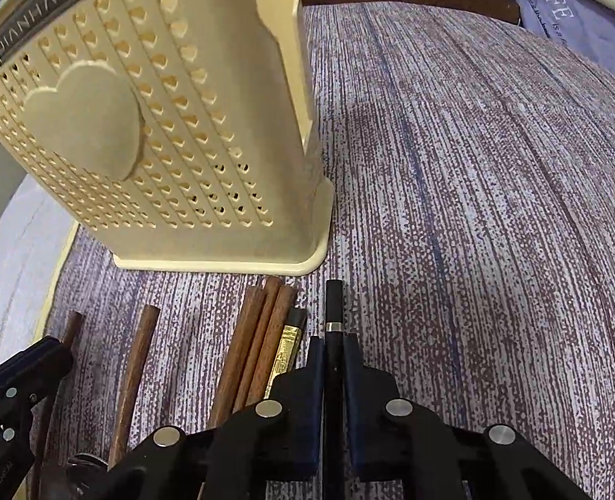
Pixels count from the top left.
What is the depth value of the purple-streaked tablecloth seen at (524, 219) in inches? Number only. 5.8
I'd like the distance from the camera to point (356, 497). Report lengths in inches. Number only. 3.8
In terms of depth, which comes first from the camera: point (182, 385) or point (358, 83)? point (182, 385)
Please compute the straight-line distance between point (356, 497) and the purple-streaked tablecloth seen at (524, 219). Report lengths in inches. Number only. 6.0
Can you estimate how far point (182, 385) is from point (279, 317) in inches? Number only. 2.2
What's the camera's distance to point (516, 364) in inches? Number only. 4.3
